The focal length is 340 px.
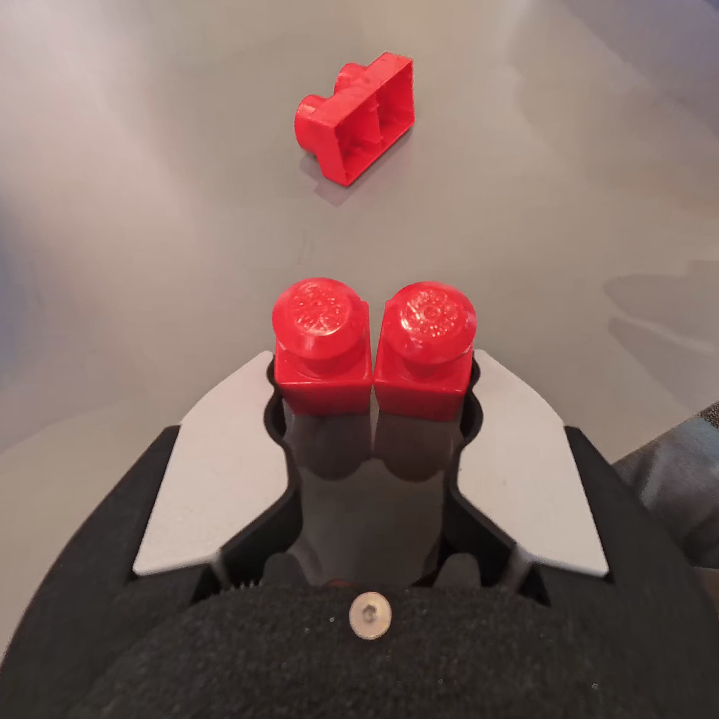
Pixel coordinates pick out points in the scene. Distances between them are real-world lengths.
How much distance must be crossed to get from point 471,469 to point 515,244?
142 mm

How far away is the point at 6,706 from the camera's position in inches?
1.72

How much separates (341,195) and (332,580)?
188mm

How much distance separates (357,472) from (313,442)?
0.075ft

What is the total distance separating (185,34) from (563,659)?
38.7 cm

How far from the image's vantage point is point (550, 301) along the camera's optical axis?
161 mm

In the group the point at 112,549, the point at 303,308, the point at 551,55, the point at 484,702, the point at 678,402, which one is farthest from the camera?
the point at 551,55

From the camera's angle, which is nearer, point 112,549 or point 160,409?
point 112,549

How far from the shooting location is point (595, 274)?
0.539 feet

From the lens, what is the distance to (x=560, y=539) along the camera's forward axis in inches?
2.33

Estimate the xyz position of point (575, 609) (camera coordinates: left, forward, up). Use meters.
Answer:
(-0.034, 0.049, -0.039)

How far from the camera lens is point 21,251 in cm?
20.0

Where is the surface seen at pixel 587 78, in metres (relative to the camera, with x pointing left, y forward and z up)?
(-0.144, 0.218, 0.175)

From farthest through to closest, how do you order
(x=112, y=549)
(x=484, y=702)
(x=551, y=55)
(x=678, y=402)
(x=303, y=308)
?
(x=551, y=55), (x=678, y=402), (x=303, y=308), (x=112, y=549), (x=484, y=702)

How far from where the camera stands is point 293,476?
0.075 m

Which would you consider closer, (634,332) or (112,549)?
(112,549)

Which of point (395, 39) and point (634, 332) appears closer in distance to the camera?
point (634, 332)

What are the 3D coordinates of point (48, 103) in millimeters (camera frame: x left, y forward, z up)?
(205, 249, 168)

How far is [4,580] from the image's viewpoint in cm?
13.4

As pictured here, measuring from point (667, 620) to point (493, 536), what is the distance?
1.04 inches

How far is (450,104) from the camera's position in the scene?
0.219 m

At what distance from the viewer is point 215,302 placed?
0.177m

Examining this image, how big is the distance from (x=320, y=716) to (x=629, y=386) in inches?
6.38
